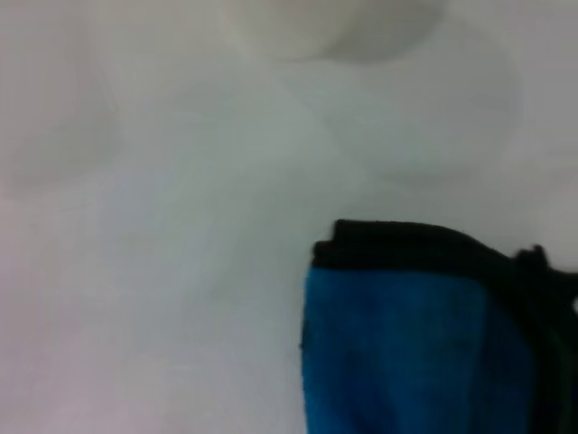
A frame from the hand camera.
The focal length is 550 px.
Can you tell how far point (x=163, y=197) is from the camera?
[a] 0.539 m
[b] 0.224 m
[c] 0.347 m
[b]
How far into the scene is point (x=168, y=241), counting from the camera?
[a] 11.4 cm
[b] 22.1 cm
[b]
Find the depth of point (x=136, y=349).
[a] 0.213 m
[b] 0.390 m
[a]
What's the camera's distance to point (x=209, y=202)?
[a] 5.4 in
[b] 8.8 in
[b]
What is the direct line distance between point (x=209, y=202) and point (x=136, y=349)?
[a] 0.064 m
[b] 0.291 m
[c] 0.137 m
[a]
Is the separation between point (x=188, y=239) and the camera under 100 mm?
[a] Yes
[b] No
[b]
